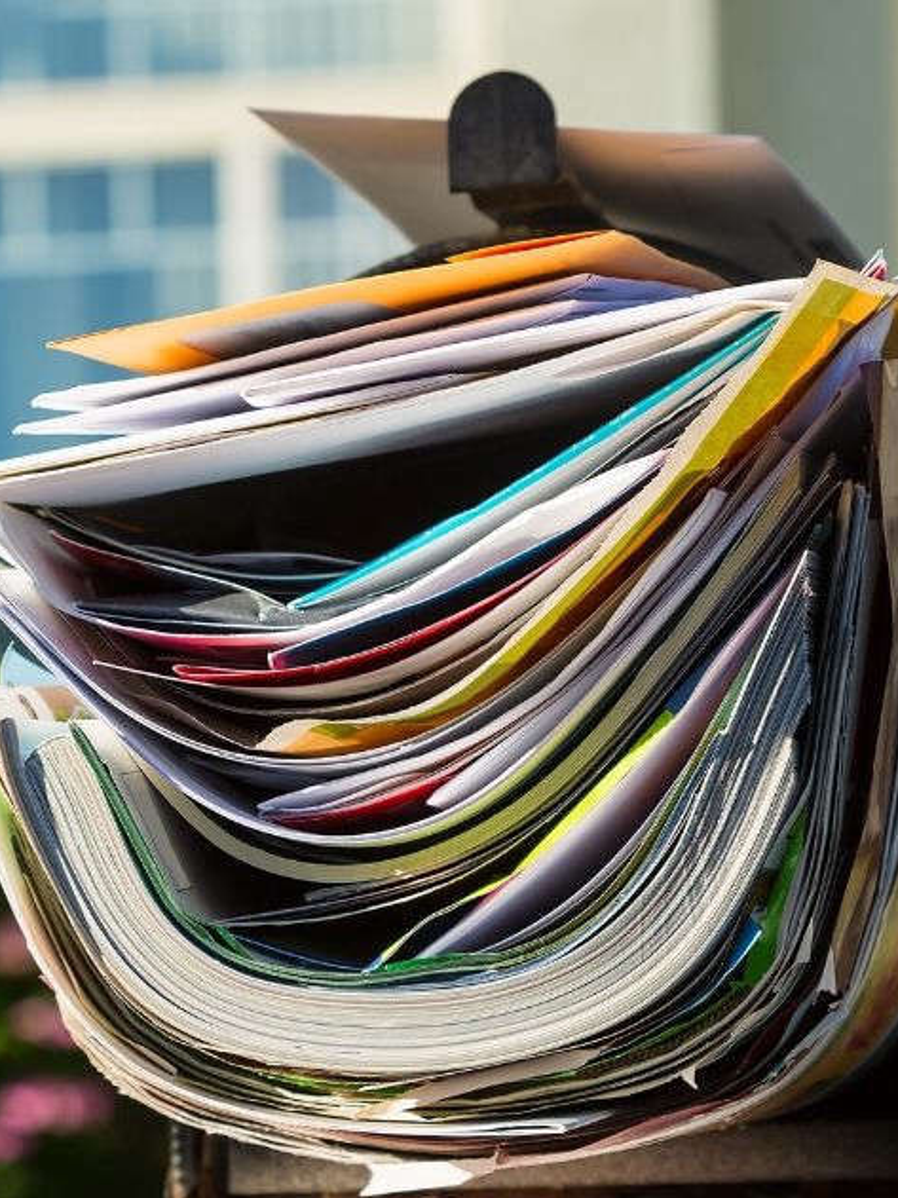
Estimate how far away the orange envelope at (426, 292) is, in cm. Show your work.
Edge pixels: (61, 351), (673, 257)
Physical size ≈ 25.1 cm
Size in the image = √((673 - 61)² + (351 - 257)²) = 619 px
Focal length ≈ 2180 px
Distance from the camera = focal length × physical size / size in the image = 2180 × 25.1 / 619 = 88.4 cm
